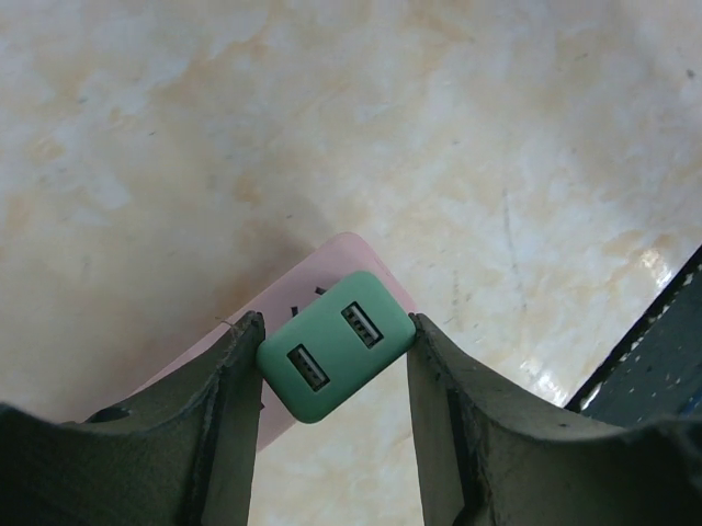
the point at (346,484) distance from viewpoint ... 23.3 centimetres.
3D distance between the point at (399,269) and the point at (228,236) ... 8.2 centimetres.
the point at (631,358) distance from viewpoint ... 28.1 centimetres.
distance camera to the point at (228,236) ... 20.4 centimetres.
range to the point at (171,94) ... 19.2 centimetres.
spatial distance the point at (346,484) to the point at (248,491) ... 13.6 centimetres.
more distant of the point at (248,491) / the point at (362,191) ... The point at (362,191).
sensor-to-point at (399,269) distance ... 23.1 centimetres.
